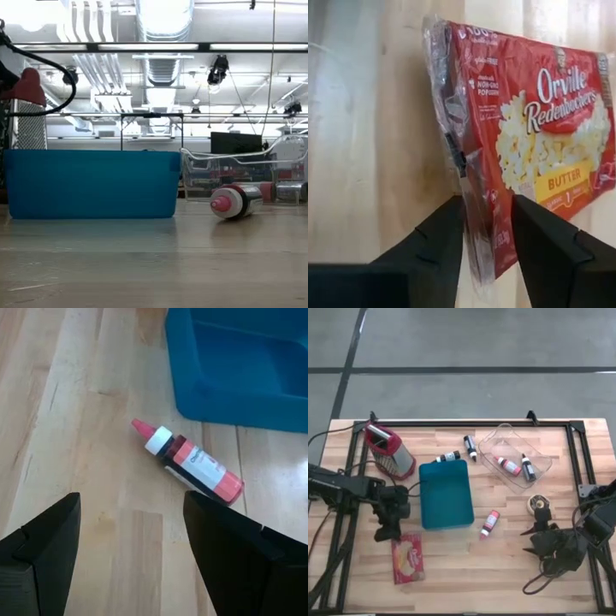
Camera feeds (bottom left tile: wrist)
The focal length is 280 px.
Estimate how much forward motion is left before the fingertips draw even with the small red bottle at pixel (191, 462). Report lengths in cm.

13.8 centimetres

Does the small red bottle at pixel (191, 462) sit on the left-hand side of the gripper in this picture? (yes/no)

No

